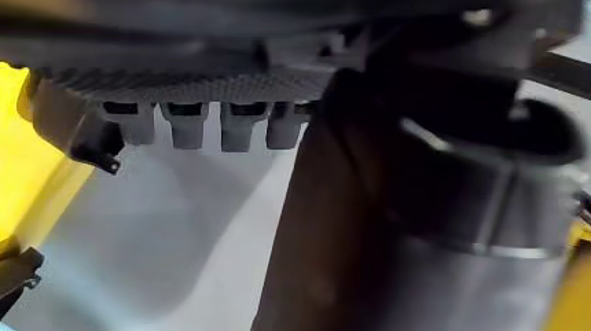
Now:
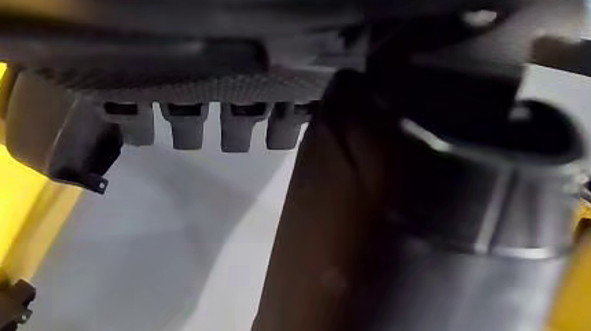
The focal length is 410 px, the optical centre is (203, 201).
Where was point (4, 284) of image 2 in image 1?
[15, 251]
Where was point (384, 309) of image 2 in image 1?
on the gripper
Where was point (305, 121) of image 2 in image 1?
on the gripper
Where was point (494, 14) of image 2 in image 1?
on the gripper
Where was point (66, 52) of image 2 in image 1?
on the gripper
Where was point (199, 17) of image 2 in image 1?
on the gripper
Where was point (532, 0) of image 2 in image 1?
on the gripper
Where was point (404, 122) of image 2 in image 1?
on the gripper
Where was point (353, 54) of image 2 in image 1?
on the gripper
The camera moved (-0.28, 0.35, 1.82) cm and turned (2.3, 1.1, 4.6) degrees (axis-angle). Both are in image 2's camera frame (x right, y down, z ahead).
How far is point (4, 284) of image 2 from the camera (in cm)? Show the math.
In image 1: (15, 251)
Lens distortion: small
With the camera's turn undone = (15, 251) rotated by (-2.3, -1.1, -4.6) degrees = (10, 284)
Disparity in x = 10 - 4 = 6 px, too small to triangulate
Depth by eye: about 45.5 cm
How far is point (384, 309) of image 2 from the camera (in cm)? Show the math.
In image 1: it moves with the camera, so can't triangulate
Depth by eye: about 4.7 cm
